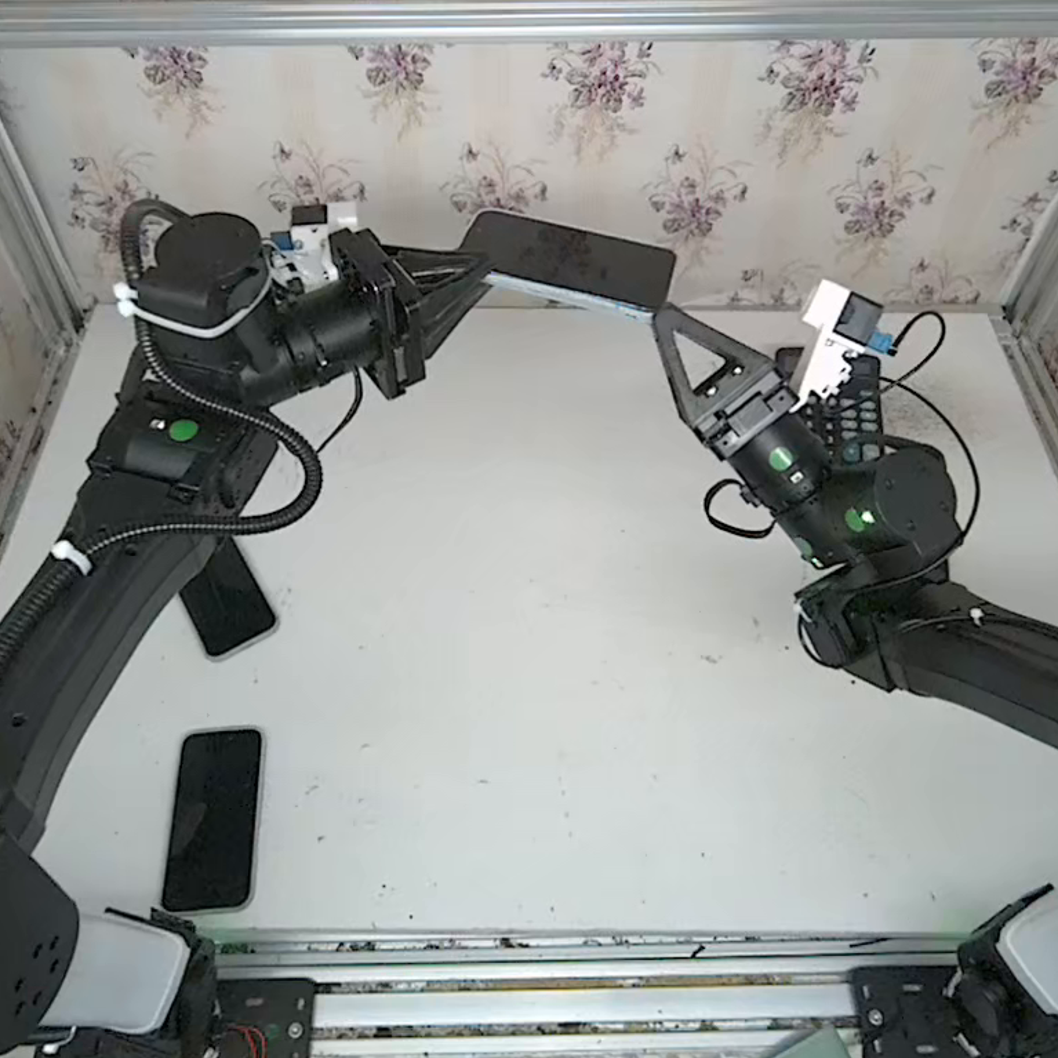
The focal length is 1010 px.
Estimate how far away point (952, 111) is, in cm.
110.7
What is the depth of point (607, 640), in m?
0.963
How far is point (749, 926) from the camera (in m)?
0.801
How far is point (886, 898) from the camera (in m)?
0.813
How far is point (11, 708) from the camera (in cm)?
43.7
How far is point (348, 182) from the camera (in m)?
1.168
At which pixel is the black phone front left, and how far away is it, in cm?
(211, 839), 82.0 cm
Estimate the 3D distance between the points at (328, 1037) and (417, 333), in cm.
53.4
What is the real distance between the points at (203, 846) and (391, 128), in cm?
74.2
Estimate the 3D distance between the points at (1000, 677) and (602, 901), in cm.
40.0
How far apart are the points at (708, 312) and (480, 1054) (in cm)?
84.3
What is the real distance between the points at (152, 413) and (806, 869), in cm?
63.4
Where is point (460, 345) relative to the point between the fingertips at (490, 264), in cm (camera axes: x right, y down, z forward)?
-2.0, 5.6, -1.4
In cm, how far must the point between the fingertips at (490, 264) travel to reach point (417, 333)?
8.3
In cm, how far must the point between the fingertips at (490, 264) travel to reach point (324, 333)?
13.3
